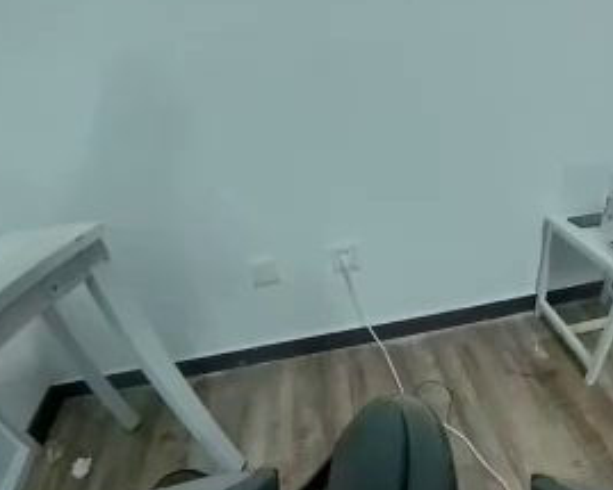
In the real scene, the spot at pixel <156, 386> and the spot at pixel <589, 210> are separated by 1409 mm, point to point.
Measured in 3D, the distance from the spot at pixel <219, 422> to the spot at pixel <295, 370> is 312 mm.
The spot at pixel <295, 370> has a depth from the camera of 1188 mm.
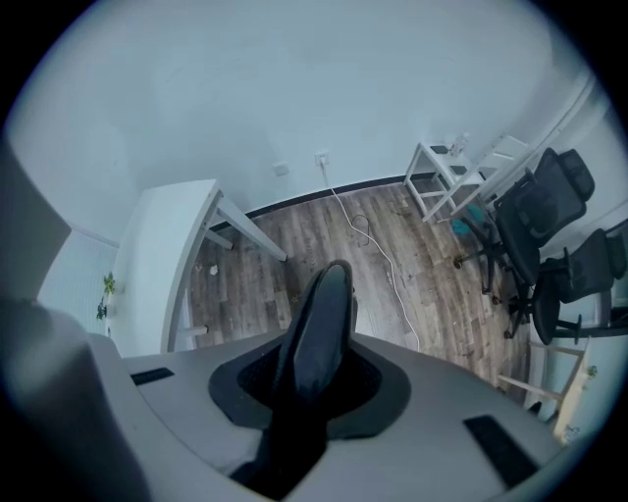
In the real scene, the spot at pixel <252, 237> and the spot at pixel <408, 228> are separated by 1062 mm, point to point.
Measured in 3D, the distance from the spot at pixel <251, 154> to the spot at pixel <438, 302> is 1500 mm.
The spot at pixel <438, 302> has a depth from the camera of 833 mm.
